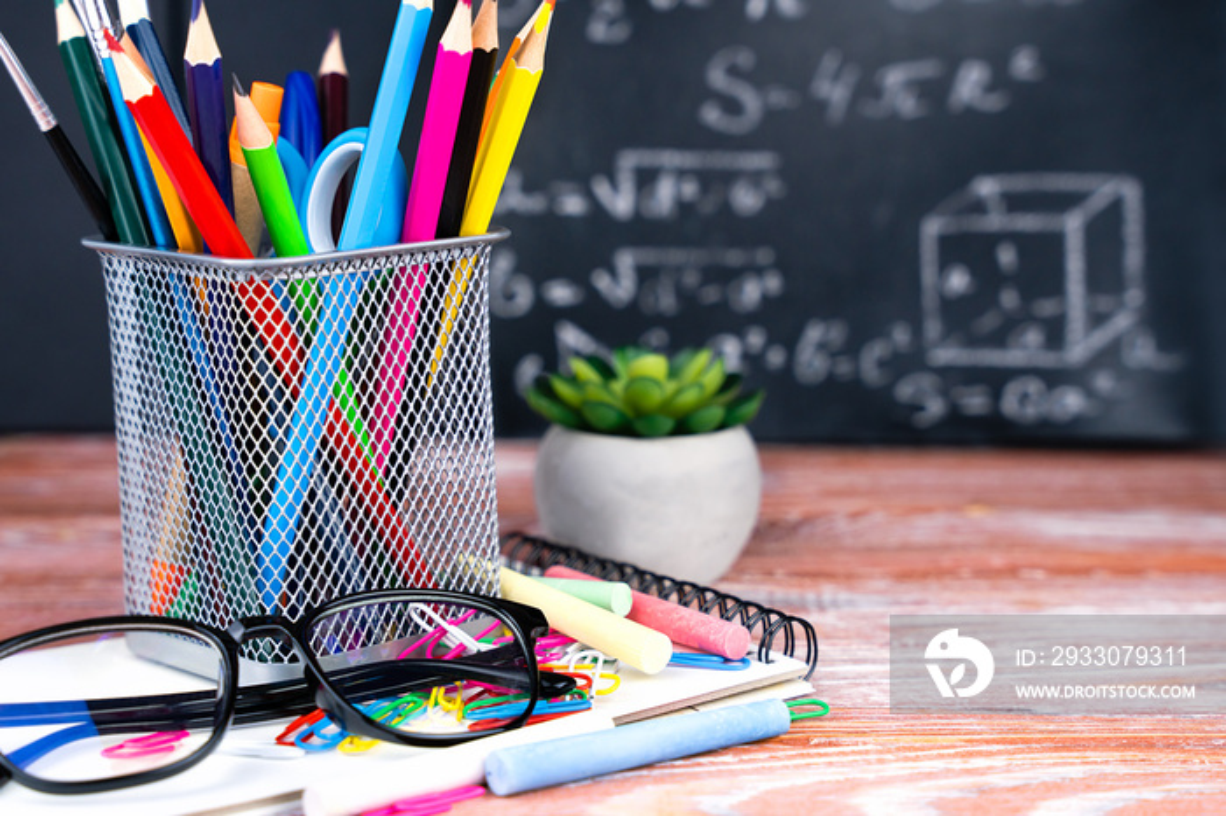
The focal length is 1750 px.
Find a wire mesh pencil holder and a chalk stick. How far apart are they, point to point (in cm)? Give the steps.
Wire mesh pencil holder: at (300, 426), depth ≈ 41.2 cm
Chalk stick: at (633, 746), depth ≈ 38.7 cm
Difference across the image ≈ 10.5 cm
Depth difference = 41.2 − 38.7 = 2.5 cm
Total distance = √(difference across the image² + depth difference²) = √(10.5² + 2.5²) = 10.8 cm
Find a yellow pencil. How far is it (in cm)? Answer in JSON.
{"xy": [494, 168], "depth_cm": 42.3}
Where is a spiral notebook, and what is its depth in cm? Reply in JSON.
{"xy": [671, 589], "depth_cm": 48.6}
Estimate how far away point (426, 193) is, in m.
0.416
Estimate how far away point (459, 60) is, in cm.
40.4
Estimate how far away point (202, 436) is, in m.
0.420
